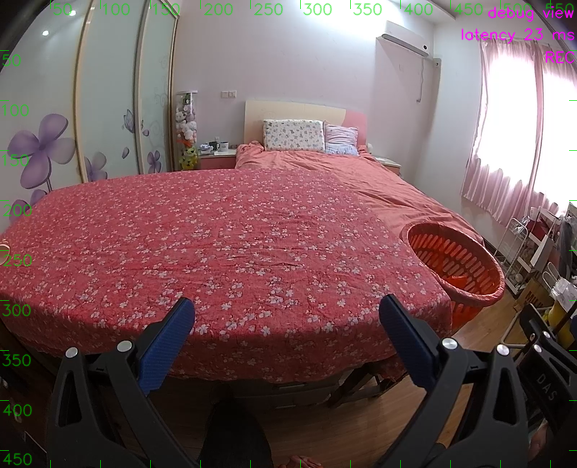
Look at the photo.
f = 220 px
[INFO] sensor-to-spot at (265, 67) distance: 2.03 m.
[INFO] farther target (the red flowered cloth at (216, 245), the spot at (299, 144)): The spot at (299, 144).
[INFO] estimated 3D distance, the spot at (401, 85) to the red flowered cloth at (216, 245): 3.36 m.
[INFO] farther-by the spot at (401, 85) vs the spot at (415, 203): 0.98 m.
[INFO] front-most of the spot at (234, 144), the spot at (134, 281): The spot at (134, 281).
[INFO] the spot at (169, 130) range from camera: 2.12 m.
